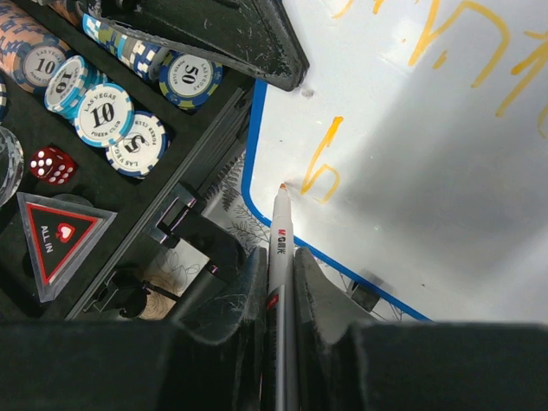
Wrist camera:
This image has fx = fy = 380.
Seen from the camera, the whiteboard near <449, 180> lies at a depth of 139 millimetres.
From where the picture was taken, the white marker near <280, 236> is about 150 millimetres away.
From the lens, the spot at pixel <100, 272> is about 219 millimetres away.
